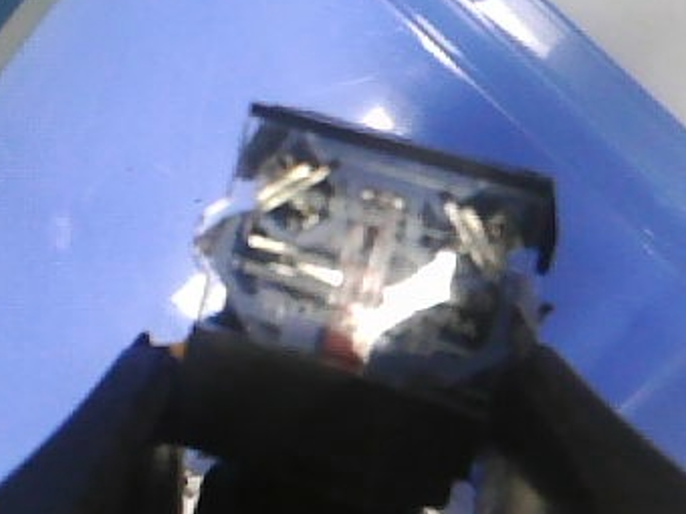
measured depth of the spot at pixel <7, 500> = 8 centimetres
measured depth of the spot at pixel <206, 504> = 12 centimetres
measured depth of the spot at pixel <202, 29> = 26 centimetres
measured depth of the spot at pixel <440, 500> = 11 centimetres
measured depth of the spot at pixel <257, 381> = 11 centimetres
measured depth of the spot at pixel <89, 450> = 9 centimetres
